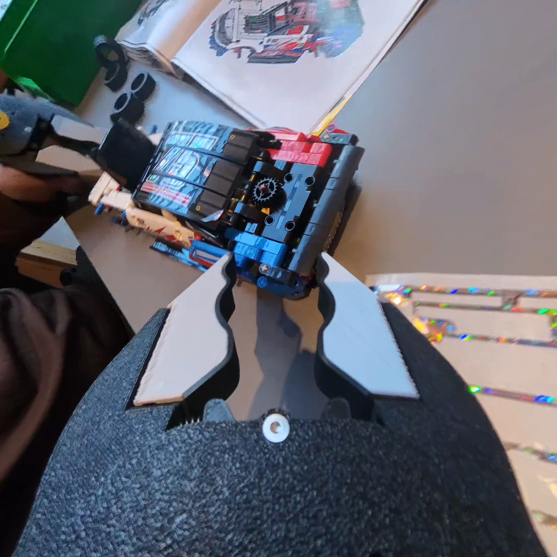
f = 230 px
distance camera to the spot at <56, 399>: 270 mm
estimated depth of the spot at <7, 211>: 324 mm
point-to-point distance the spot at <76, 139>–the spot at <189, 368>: 367 mm
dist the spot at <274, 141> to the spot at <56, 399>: 363 mm
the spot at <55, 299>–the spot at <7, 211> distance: 134 mm
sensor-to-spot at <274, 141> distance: 172 mm
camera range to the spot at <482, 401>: 128 mm
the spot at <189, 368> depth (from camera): 68 mm
